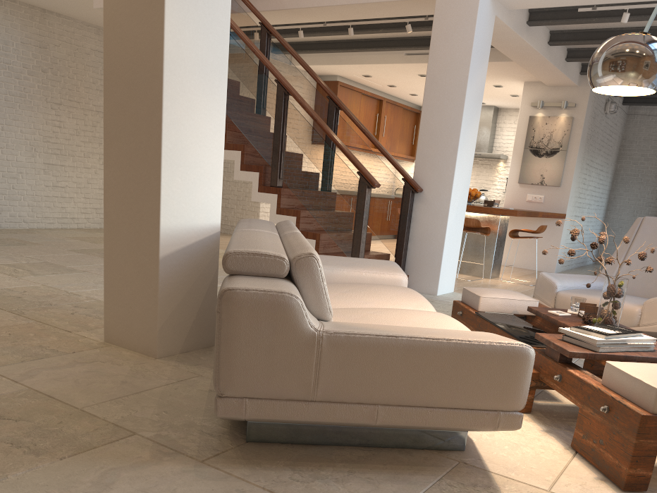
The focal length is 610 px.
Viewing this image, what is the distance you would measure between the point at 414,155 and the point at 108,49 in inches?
439

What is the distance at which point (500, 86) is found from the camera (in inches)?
417

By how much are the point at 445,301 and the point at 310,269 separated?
13.2 ft

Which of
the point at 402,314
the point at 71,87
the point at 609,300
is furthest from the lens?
the point at 71,87

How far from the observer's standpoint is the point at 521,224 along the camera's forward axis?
10077mm

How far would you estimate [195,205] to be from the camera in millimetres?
3394

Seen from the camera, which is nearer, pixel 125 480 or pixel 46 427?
pixel 125 480

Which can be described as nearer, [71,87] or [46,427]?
[46,427]

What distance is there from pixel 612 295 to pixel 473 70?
140 inches

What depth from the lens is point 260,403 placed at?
2024 mm

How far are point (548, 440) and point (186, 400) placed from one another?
1623 millimetres

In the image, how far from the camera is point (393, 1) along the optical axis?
685 centimetres

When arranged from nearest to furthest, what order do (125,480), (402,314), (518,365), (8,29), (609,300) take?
(125,480) < (518,365) < (402,314) < (609,300) < (8,29)

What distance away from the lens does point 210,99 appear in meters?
3.41

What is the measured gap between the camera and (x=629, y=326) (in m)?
4.04

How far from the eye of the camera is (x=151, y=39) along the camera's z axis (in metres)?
3.17

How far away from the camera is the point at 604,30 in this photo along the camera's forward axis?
7676 millimetres

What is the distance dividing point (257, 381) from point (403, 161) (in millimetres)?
12590

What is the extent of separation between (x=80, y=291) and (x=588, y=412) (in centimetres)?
387

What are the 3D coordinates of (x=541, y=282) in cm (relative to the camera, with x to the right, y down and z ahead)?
(157, 27, 456)

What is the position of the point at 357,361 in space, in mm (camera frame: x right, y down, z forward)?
(97, 385, 2044)

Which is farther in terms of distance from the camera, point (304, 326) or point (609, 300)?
point (609, 300)

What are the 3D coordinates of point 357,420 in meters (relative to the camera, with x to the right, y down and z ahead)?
(0.10, 0.60, 2.07)
